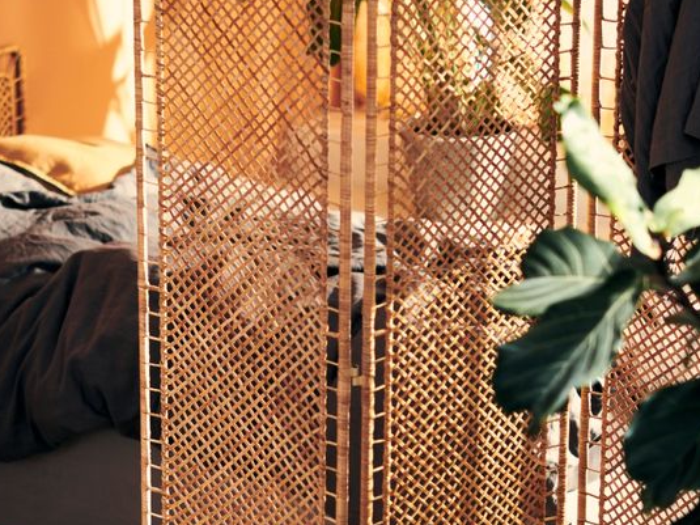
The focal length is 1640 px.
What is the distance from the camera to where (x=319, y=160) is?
264 centimetres

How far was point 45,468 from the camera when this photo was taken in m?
4.03

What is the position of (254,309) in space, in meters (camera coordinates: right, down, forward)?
(-0.16, 0.08, 2.82)

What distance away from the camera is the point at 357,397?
11.7 feet

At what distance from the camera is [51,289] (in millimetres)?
3991

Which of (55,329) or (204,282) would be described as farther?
(55,329)

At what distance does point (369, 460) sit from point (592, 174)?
1.18m

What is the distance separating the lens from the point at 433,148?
276cm

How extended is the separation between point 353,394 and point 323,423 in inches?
35.6

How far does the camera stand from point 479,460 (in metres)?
2.96

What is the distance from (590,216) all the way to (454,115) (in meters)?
0.31

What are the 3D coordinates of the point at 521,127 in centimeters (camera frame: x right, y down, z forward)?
(29, -23, 282)

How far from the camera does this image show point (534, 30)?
9.18 ft

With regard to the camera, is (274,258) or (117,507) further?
(117,507)

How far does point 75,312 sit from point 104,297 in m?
0.09

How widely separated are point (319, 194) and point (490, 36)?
1.33 feet

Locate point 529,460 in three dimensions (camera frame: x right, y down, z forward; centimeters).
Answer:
(33, 36, 301)

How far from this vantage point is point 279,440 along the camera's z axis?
284 cm

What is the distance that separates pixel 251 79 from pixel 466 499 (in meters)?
0.85

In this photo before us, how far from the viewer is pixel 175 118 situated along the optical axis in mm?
2810

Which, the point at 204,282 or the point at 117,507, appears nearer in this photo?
the point at 204,282
